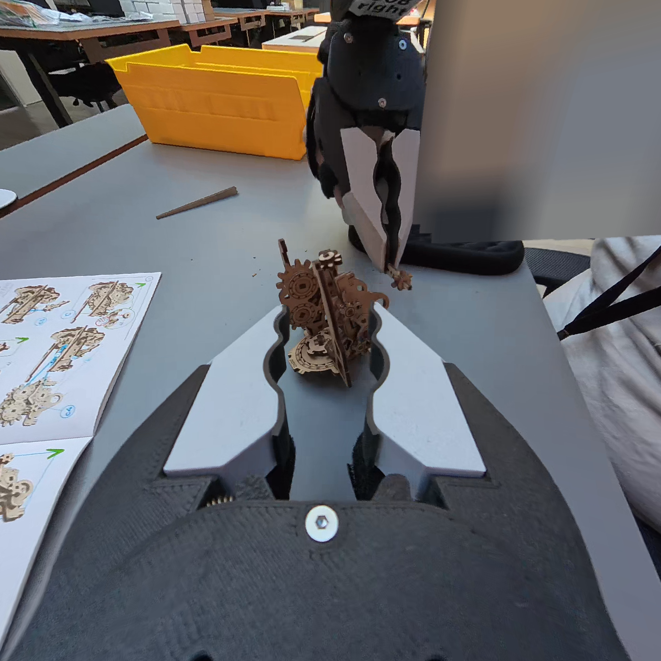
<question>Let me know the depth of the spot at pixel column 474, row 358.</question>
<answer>21.3 centimetres.</answer>
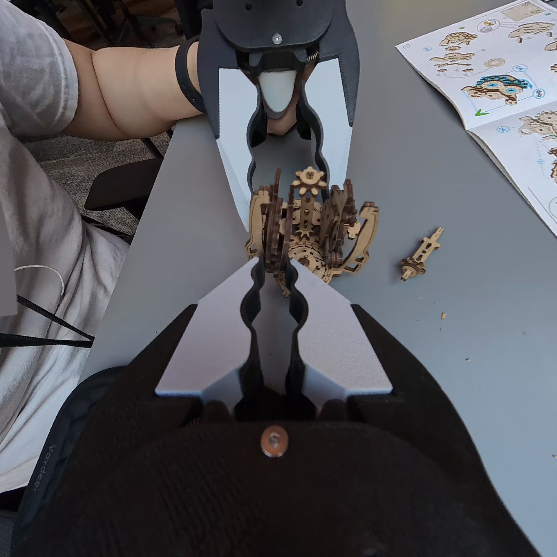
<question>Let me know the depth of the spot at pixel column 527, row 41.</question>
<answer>21.7 centimetres.</answer>
